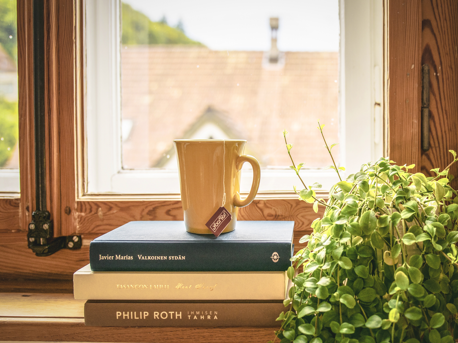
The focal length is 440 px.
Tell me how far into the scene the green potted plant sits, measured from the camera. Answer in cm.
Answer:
39.2
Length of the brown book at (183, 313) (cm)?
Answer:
20.8
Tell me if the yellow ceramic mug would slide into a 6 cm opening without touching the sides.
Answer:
No.
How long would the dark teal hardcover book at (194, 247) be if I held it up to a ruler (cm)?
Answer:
20.8
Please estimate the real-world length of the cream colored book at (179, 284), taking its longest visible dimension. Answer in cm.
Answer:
21.7
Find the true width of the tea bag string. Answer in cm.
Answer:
0.1
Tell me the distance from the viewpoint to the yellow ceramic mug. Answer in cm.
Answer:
47.4
